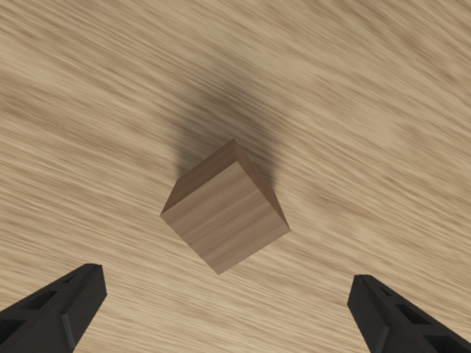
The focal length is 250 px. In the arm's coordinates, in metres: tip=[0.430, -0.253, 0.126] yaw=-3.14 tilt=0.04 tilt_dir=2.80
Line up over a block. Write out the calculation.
Block: at (225, 209)
Going straight down, the gripper lands at: (227, 233)
Error right in the image ~ -0.002 m
Error up in the image ~ 0.015 m
Image right, in the arm's axes = (cos(yaw), sin(yaw)) = (cos(-3.14), sin(-3.14)) = (-1.000, -0.002)
Image up, in the arm's axes = (-sin(yaw), cos(yaw)) = (0.002, -1.000)
Move = error right * image right + error up * image up = -0.002 * (-1.000, -0.002) + 0.015 * (0.002, -1.000) = (0.002, -0.015) m
Goal = tip + move = (0.430, -0.253) + (0.002, -0.015) = (0.432, -0.268) m
Distance to move = sqrt(0.002**2 + (-0.015)**2) = 0.015 m
Lined up already (within 0.02 m)? 0.015 < 0.02, so yes
